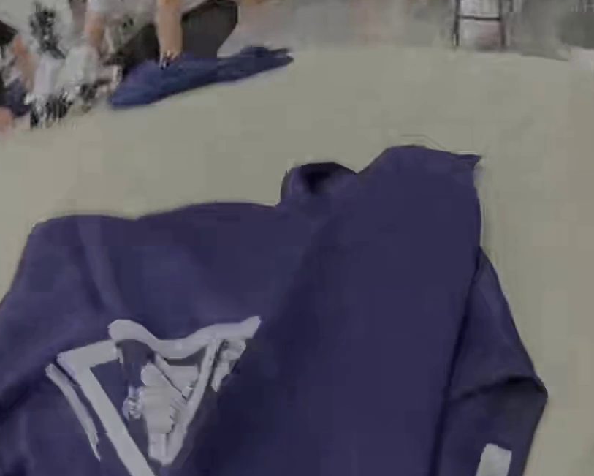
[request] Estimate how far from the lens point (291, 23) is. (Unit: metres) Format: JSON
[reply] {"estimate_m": 4.583}
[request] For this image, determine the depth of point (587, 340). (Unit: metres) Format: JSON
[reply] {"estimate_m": 0.257}
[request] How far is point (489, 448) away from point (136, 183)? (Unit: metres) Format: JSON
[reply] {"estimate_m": 0.575}
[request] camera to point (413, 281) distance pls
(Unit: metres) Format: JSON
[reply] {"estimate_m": 0.317}
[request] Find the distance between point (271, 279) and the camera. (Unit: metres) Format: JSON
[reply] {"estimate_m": 0.371}
